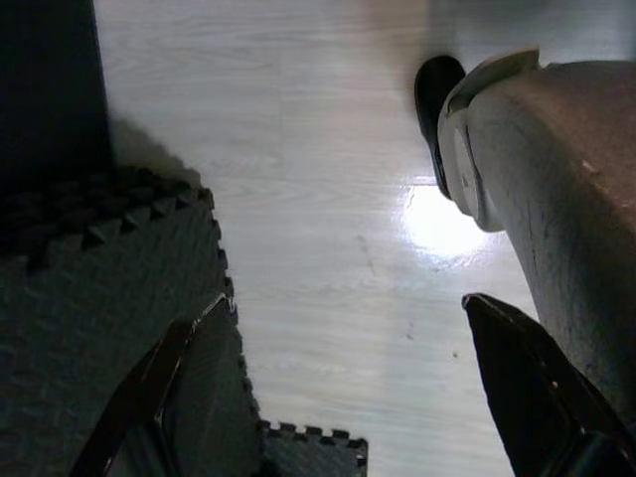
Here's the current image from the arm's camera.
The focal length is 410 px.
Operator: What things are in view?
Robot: In view are dark interlocking foam mats, a pale floor, two black gripper fingers, a worn brownish-grey object and a small black item beside it.
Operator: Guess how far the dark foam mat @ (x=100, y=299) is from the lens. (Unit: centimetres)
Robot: 43.9 cm
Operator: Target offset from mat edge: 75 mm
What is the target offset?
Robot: The target offset from the mat edge is 75 mm.
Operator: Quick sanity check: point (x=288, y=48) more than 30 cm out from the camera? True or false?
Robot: True
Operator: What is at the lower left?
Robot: It is dark, textured foam matting with interlocking edges.
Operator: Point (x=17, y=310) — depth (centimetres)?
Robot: 36.4 cm
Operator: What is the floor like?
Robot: The floor is pale and smooth, with a wood-grain look and a bright reflection.
